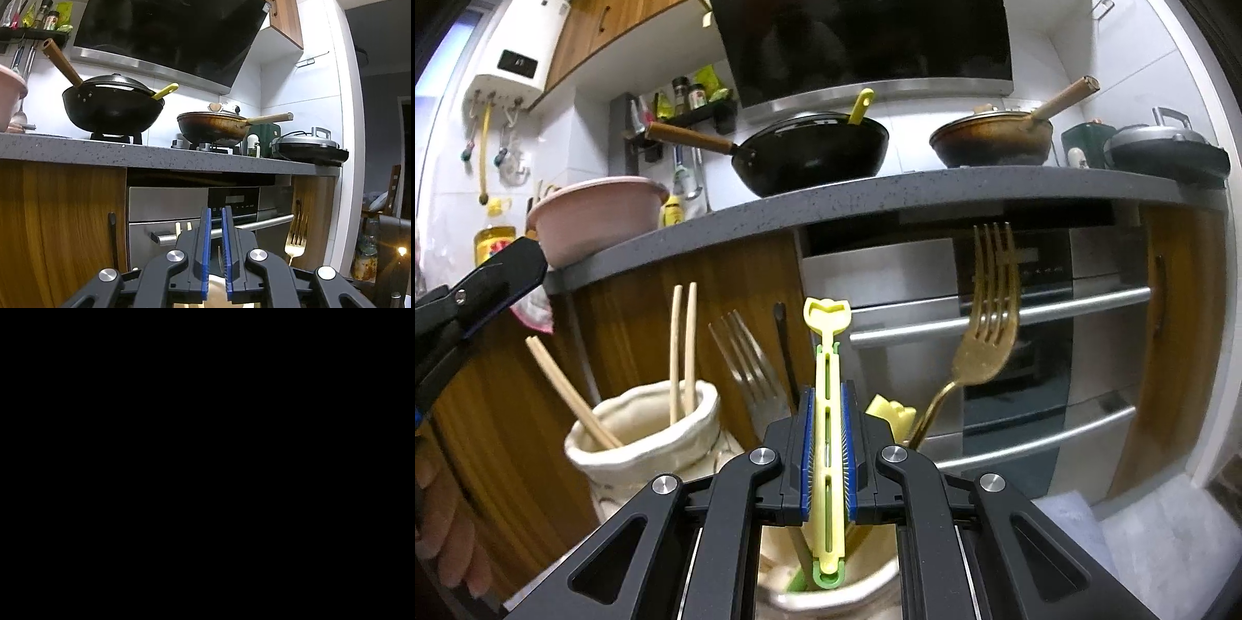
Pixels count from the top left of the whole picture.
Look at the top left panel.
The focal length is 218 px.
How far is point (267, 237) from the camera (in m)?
0.687
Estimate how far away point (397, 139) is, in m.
2.478
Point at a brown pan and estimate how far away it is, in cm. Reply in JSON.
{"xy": [213, 129], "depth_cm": 82.6}
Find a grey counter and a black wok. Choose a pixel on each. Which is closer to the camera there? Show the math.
Grey counter: at (146, 151), depth: about 40.9 cm
Black wok: at (113, 107), depth: about 54.2 cm
Comparison: 40.9 < 54.2
Answer: grey counter
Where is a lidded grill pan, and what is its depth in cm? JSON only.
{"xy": [308, 147], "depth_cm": 83.7}
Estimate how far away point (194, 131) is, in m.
0.859
